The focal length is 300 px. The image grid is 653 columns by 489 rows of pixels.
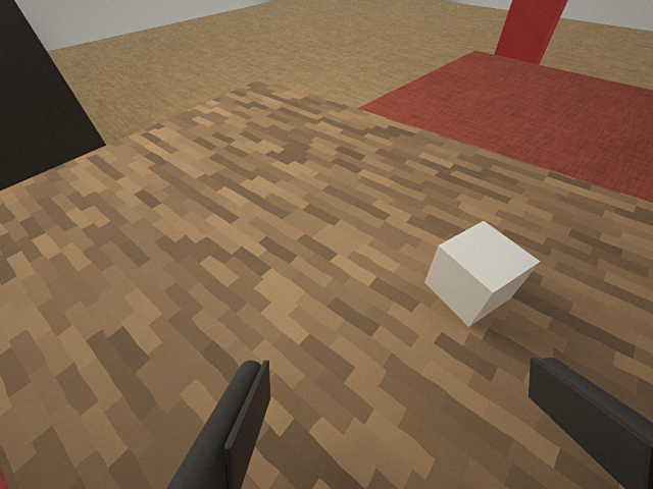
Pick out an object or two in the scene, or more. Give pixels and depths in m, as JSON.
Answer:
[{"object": "block", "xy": [479, 271], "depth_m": 0.135}]

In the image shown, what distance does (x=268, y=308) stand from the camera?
16.2 cm

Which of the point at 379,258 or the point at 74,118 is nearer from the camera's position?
the point at 379,258

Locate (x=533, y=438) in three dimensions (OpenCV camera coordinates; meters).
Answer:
(0.081, 0.077, 0.119)

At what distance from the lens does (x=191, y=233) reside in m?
0.201

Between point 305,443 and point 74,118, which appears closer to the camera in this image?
point 305,443

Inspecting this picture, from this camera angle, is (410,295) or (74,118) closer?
(410,295)

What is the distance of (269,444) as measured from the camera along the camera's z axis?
0.121 m

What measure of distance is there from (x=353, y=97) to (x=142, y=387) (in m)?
2.289

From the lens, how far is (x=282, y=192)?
22.7 cm

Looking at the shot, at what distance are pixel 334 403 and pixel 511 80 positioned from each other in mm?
398

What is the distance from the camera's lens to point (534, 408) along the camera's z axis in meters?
0.127

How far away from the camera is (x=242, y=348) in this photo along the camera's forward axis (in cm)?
14.7

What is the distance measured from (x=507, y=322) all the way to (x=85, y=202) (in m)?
0.290

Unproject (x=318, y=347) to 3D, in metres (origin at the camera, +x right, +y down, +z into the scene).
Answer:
(-0.004, 0.050, 0.147)

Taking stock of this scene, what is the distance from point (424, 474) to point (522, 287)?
107mm

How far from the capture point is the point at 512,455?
11.6cm

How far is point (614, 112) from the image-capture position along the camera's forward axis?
29.2 cm
